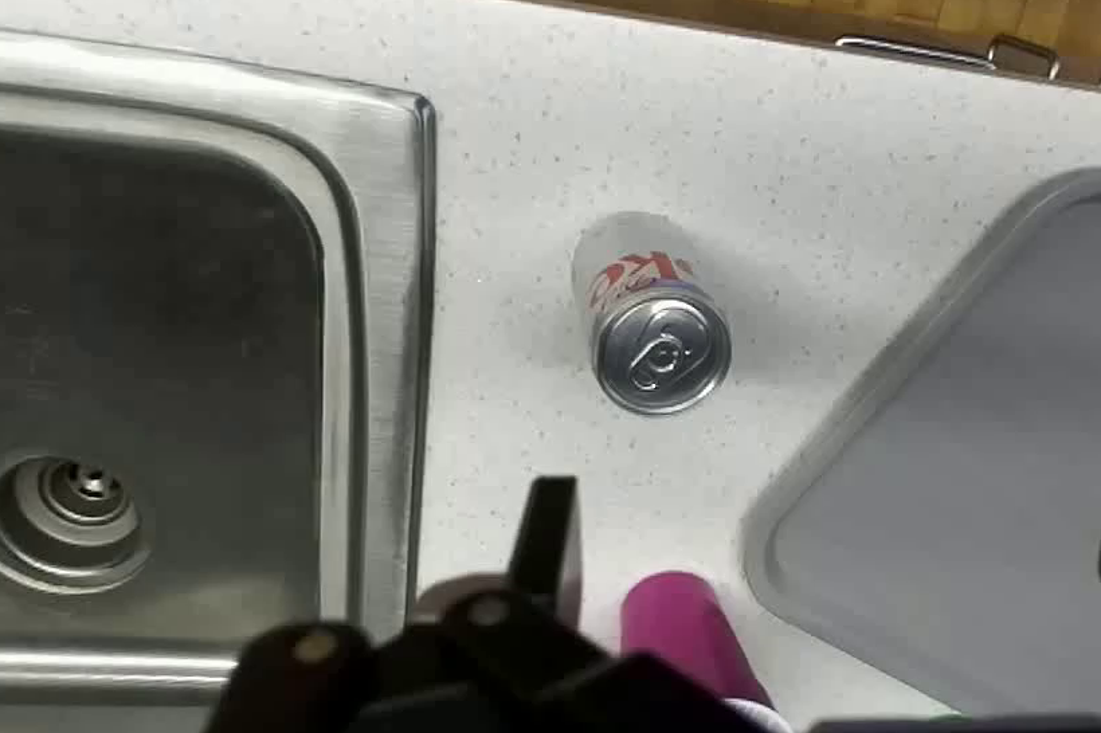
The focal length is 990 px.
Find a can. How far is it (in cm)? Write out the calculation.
Position in the image: (658, 338)
Edges: (586, 332), (707, 292)
Apparent size = sqrt((707 - 586)^2 + (332 - 292)^2) = 127 px
Physical size: about 4.9 cm
Depth = focal length * physical size / apparent size = 990 * 4.9 / 127 = 38.2 cm
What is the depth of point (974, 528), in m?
0.581
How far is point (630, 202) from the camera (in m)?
0.460
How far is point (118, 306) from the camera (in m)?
0.588
